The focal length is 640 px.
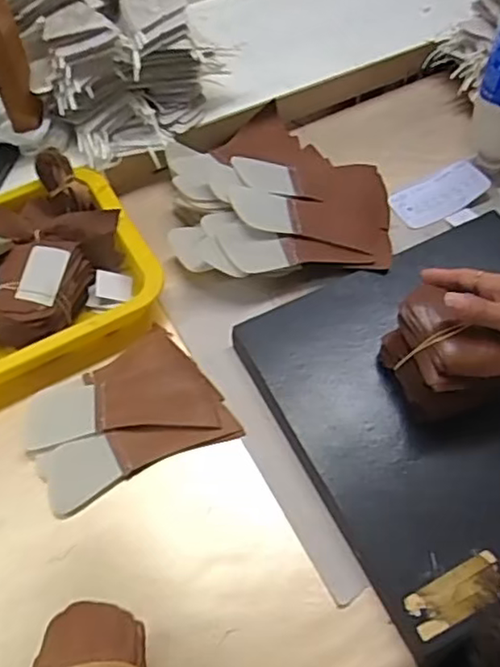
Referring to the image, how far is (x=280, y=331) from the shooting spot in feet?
1.87

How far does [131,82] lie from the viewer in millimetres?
666

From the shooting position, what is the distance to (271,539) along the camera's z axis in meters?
0.50

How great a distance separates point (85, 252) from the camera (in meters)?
0.59

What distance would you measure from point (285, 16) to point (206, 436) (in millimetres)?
607

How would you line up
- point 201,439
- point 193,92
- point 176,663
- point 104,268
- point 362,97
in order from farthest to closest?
point 362,97 → point 193,92 → point 104,268 → point 201,439 → point 176,663

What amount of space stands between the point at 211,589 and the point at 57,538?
0.421 ft

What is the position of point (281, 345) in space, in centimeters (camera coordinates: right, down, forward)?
(2.8, 1.1, 56.0)

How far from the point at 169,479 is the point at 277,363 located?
13.2 centimetres

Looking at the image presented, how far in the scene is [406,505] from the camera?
482 millimetres

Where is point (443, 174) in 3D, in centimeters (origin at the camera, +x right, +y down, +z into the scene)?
(21.0, -17.2, 68.4)

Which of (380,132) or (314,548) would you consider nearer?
(314,548)

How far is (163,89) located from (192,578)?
48.8 cm

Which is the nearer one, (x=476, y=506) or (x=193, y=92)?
(x=476, y=506)

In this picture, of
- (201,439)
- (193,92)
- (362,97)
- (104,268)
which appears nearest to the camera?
(201,439)

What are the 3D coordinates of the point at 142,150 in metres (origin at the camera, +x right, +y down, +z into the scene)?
(-0.113, -0.193, 0.683)

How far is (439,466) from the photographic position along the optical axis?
49.4 centimetres

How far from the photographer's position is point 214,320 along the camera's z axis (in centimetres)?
60.8

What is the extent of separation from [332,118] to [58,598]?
576 millimetres

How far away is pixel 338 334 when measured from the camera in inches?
22.38

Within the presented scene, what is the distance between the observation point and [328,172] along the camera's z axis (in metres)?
0.67

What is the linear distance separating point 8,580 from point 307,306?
1.089 ft
